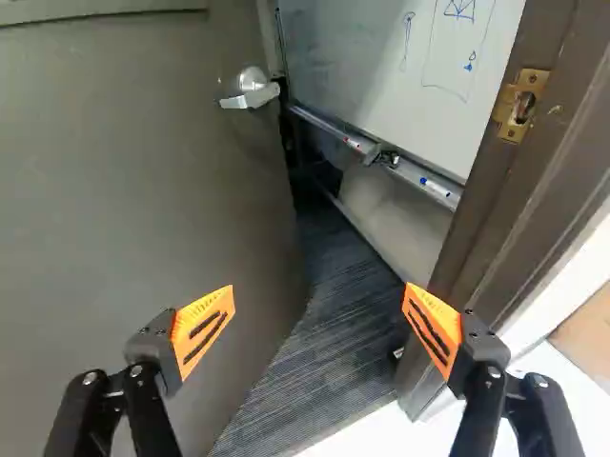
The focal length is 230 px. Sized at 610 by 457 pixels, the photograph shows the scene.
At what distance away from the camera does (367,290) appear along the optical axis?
126.1cm

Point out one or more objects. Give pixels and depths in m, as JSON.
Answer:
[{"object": "whiteboard", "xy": [411, 66], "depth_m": 0.714}, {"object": "brass strike plate", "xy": [519, 108], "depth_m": 0.237}]

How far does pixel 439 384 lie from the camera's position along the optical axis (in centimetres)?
55.6

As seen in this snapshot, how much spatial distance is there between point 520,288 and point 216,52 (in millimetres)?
658

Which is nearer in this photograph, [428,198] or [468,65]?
[468,65]

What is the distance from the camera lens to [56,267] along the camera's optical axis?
0.319 m

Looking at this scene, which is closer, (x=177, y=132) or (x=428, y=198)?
(x=177, y=132)

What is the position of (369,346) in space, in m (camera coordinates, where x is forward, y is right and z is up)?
(1.032, 0.255, -0.494)

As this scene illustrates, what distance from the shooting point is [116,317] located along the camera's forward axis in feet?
1.336

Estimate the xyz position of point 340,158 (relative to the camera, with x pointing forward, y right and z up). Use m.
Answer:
(1.727, 0.208, 0.604)

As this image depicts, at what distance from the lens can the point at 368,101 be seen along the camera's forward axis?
0.972 meters

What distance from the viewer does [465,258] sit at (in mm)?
352

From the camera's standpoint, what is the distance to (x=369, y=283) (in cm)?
129.4

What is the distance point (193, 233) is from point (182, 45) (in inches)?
13.91

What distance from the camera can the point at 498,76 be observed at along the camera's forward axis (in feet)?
1.645

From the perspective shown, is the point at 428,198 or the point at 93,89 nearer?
the point at 93,89

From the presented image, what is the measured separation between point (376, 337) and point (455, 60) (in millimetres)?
1049

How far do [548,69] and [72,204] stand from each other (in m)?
0.584
